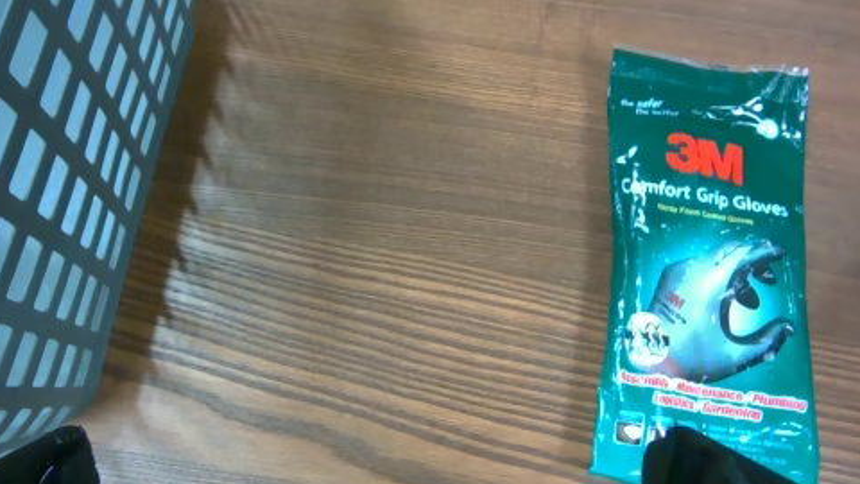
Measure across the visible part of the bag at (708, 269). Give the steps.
True span ≈ 12.3 cm
Edge pixels: (614, 265), (803, 274)
Apparent span = √((803 - 614)² + (274 - 265)²) = 189 px
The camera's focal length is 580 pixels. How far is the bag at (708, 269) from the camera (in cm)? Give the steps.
Distance = focal length · true span / apparent span = 580 · 12.3 / 189 = 37.7 cm
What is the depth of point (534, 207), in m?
0.395
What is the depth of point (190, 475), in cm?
34.6
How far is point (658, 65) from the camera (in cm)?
41.6
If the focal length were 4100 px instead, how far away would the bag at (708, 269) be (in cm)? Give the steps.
Distance = focal length · true span / apparent span = 4100 · 12.3 / 189 = 266.8 cm
